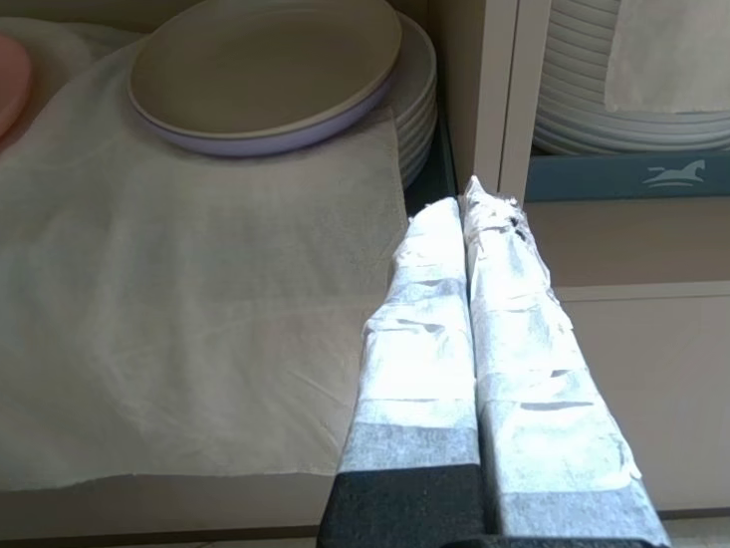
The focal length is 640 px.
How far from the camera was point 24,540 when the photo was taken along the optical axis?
2.247 feet

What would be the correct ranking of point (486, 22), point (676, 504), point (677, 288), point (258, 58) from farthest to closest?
1. point (676, 504)
2. point (258, 58)
3. point (677, 288)
4. point (486, 22)

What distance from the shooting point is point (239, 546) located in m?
0.694

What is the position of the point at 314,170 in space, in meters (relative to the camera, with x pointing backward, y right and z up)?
(-0.391, -0.030, 0.063)

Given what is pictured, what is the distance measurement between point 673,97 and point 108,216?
369mm

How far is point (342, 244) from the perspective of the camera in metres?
0.400

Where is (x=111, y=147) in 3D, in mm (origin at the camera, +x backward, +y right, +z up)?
(-422, -164, 82)

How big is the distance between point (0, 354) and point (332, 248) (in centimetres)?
23.4

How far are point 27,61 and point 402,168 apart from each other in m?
0.297

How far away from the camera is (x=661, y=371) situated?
1.536 ft

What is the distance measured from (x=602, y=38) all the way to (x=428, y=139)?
0.425ft

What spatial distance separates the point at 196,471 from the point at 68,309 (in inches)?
6.46

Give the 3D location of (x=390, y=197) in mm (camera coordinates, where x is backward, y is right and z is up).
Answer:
(-391, 17, 47)

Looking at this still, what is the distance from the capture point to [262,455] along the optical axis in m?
0.484

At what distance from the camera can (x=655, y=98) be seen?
39.8cm

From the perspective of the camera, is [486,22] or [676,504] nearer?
[486,22]

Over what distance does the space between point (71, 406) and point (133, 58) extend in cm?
24.5

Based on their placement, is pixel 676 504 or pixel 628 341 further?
pixel 676 504

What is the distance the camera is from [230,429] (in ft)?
1.533

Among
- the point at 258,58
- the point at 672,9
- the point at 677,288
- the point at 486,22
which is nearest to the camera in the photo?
the point at 486,22

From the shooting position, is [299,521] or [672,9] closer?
[672,9]

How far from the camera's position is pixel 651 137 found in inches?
16.55

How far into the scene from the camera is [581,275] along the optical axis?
413mm
